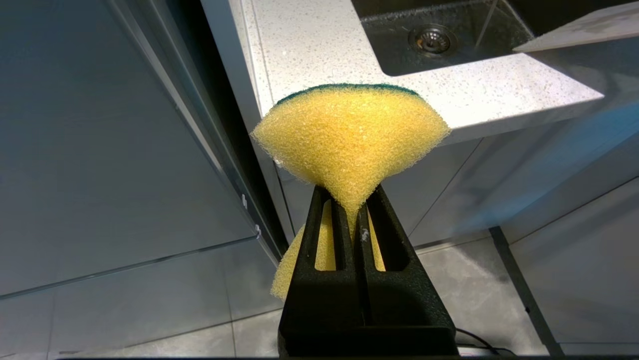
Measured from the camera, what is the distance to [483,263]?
1161mm

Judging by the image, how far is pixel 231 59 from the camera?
24.2 centimetres

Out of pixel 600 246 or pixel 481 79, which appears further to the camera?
pixel 600 246

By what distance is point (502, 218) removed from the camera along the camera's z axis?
1.023 meters

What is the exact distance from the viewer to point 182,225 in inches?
12.45

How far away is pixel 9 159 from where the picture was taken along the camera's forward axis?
7.24 inches

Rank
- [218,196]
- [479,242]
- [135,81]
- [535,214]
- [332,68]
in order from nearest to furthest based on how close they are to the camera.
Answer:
[135,81] → [218,196] → [332,68] → [535,214] → [479,242]

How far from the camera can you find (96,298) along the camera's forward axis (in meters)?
0.462

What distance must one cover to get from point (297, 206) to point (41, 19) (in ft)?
1.332

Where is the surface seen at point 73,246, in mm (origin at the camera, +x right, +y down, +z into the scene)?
(-232, 57, 300)

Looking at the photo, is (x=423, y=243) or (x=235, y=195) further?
(x=423, y=243)

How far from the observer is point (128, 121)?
17.9cm

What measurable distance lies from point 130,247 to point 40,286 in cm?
14.5

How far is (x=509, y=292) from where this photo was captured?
1116mm

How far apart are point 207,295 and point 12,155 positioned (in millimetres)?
501

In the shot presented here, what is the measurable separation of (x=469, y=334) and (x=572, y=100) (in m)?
0.892

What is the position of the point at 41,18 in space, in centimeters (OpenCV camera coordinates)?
(-10.7, -6.4, 12.3)
